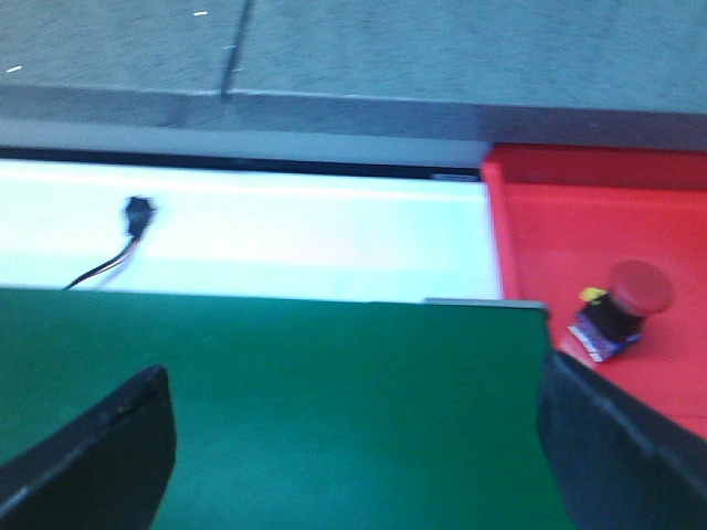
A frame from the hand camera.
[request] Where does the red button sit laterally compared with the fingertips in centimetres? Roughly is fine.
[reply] Should be 17 centimeters right.
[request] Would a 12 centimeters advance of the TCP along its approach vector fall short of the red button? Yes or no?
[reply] Yes
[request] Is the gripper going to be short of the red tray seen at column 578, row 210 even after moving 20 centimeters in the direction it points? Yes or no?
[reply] Yes
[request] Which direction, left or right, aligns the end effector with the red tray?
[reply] For the red tray, it's right.
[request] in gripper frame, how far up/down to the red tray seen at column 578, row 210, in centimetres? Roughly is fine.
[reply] The gripper should go 6 centimeters down.
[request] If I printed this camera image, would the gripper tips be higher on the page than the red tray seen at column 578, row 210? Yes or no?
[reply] No.
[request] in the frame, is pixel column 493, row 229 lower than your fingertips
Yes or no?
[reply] No.
